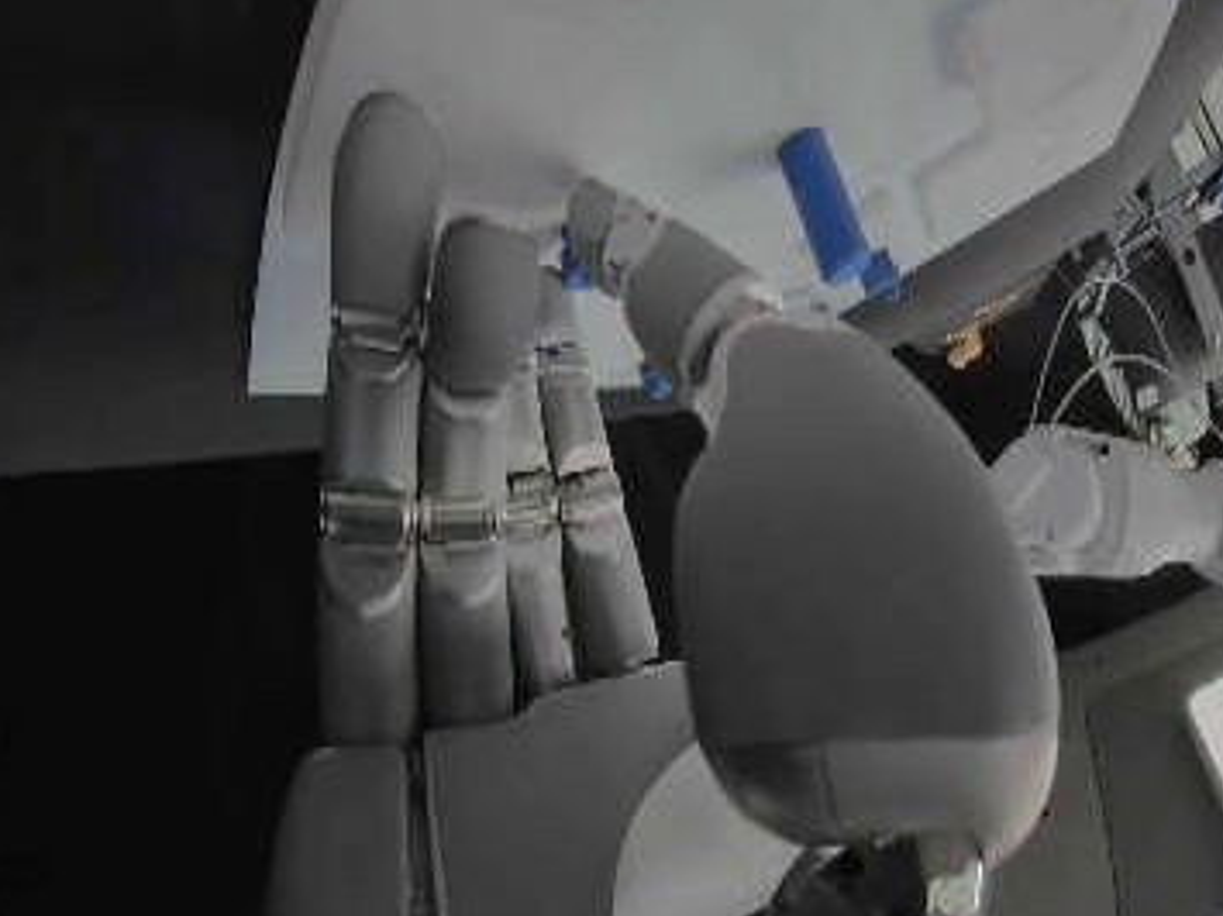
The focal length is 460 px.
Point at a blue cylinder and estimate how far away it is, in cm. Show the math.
Pixel: (842, 249)
Endpoints: (798, 131), (850, 277)
Size in the image = √((850 - 798)² + (277 - 131)²) = 155 px
Physical size ≈ 4.1 cm
Depth = focal length · physical size / size in the image = 460 · 4.1 / 155 = 12.2 cm
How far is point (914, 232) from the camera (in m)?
0.261
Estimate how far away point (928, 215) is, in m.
0.241
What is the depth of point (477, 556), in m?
0.084
